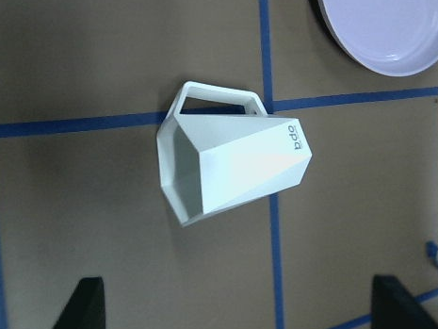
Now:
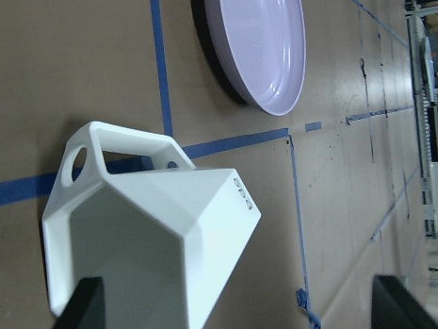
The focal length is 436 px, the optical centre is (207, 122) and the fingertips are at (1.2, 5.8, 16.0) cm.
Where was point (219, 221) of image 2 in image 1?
[248, 150]
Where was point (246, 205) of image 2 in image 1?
[293, 146]
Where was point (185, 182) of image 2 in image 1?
[233, 123]
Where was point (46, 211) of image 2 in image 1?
[159, 132]
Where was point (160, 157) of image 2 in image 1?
[248, 107]
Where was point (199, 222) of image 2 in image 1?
[221, 147]
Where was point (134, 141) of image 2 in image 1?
[222, 95]
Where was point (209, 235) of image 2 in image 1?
[231, 156]
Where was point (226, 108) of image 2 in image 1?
[341, 69]
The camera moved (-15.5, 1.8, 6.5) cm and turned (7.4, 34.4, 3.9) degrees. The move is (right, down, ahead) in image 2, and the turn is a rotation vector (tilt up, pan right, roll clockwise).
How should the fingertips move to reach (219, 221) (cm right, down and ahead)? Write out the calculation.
Same point in image 1: (248, 150)
Lens distortion: small
Corrected for the turn = (248, 150) rotated by (-7.4, -34.4, -3.9) degrees = (-33, 224)
Disparity in x = -33 - 219 = -252 px
Pixels from centre = -33 - 207 = -240 px
Depth = (focal length · move right - pixels from centre · move ahead) / disparity = (436 · (-15.5) - (-240) · 6.5) / (-252) = (-6758 - (-1560)) / (-252) = -5198 / (-252) = 20.6 cm
Right of the camera = (x - centre x) · depth / focal length = (219 - 207) · 20.6 / 436 = 0.6 cm
Down from the camera = (y - centre y) · depth / focal length = (221 - 122) · 20.6 / 436 = 4.7 cm
From the fingertips = (right, down, depth) - fingertips = (0.6, 4.7, 20.6) - (1.2, 5.8, 16.0) = (-0.6, -1.1, 4.6) cm
Between the fingers? no
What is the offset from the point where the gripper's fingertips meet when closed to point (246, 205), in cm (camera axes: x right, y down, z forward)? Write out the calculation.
Same point in image 1: (293, 146)
Lens distortion: small
Corrected for the turn = (293, 146) rotated by (-7.4, -34.4, -3.9) degrees = (23, 212)
Disparity in x = 23 - 246 = -223 px
Pixels from centre = 23 - 207 = -184 px
Depth = (focal length · move right - pixels from centre · move ahead) / disparity = (436 · (-15.5) - (-184) · 6.5) / (-223) = (-6758 - (-1196)) / (-223) = -5562 / (-223) = 24.9 cm
Right of the camera = (x - centre x) · depth / focal length = (246 - 207) · 24.9 / 436 = 2.2 cm
Down from the camera = (y - centre y) · depth / focal length = (205 - 122) · 24.9 / 436 = 4.7 cm
From the fingertips = (right, down, depth) - fingertips = (2.2, 4.7, 24.9) - (1.2, 5.8, 16.0) = (1.0, -1.1, 8.9) cm
Between the fingers? no
